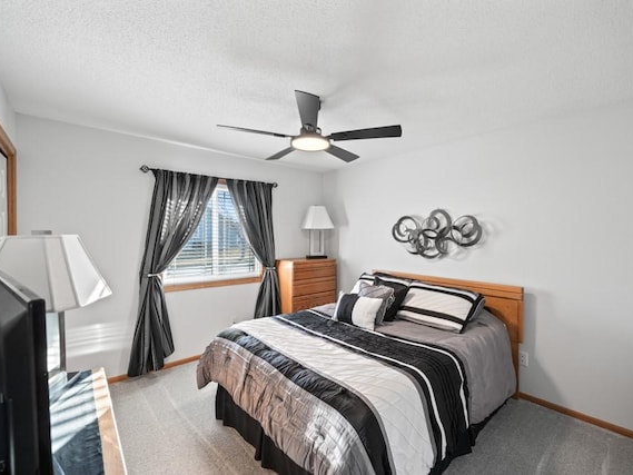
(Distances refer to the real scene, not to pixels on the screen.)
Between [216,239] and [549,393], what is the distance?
12.1ft

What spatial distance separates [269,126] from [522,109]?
2.07 metres

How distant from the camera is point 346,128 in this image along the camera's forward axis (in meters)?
2.92

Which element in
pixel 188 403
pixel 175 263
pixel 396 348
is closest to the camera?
pixel 396 348

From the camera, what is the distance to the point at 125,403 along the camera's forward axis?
2.80 m

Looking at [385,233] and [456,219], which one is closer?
[456,219]

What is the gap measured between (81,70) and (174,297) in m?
2.31

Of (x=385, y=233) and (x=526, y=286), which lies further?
(x=385, y=233)

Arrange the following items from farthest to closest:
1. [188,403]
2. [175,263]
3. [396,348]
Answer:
[175,263] → [188,403] → [396,348]

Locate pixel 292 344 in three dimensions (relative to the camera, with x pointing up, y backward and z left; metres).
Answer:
(-0.78, -2.35, 0.17)

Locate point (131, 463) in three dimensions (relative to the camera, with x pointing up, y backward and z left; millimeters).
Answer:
(-1444, -2092, 1177)

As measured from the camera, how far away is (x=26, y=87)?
7.38 feet

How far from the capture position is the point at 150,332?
332cm

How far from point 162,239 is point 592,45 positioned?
12.2 ft

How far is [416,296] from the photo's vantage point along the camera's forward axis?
3.08 meters

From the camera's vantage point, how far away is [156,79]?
6.87ft

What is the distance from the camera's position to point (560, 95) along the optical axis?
2.22m

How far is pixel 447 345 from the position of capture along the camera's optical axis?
7.56 ft

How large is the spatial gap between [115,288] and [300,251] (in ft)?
7.60

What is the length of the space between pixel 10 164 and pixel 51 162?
0.32 meters

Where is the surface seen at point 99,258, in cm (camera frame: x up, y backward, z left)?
(-20, -314, 207)

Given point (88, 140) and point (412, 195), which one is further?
point (412, 195)

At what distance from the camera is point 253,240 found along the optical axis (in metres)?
4.14
